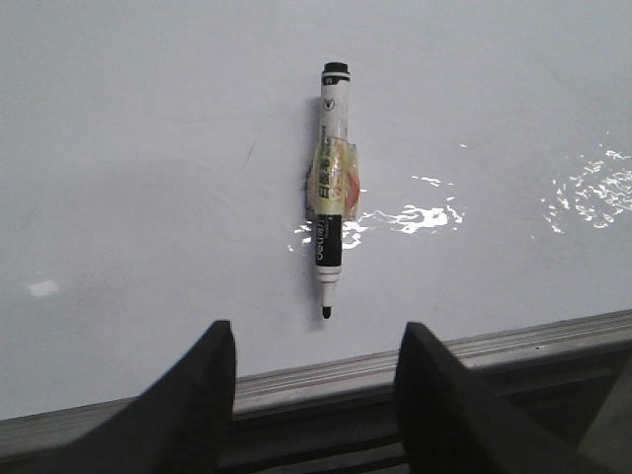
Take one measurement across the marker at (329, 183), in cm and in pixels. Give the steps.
True size ≈ 12.8 cm
Opposite edges: (324, 317), (334, 62)
Size in pixels = √((334 - 324)² + (317 - 62)²) = 255 px
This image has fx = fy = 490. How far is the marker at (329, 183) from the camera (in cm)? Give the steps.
Distance = focal length × true size / size in pixels = 490 × 12.8 / 255 = 24.6 cm
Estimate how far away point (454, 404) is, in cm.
7.9
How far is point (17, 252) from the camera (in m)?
0.250
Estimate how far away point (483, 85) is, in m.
0.282
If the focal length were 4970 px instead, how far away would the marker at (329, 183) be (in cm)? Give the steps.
Distance = focal length × true size / size in pixels = 4970 × 12.8 / 255 = 249.5 cm
